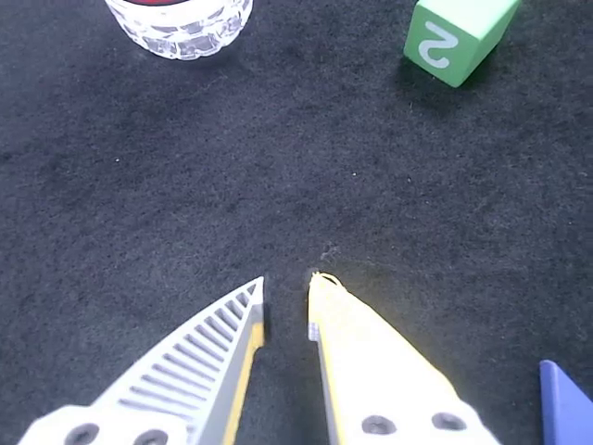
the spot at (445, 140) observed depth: 6.4 in
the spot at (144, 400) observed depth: 3.2 in
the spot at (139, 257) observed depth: 6.1 in
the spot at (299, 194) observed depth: 6.2 in
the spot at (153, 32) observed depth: 6.5 in
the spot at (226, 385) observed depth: 3.5 in
